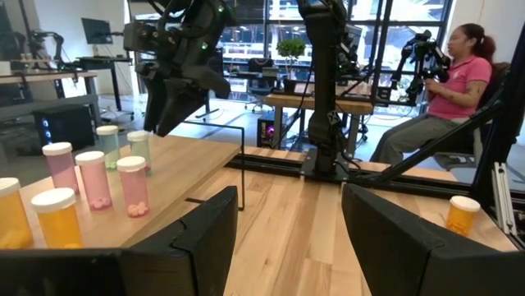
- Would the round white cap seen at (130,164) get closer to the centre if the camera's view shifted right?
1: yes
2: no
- 2: no
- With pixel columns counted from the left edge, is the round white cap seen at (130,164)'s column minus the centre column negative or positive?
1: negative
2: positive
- 1: negative
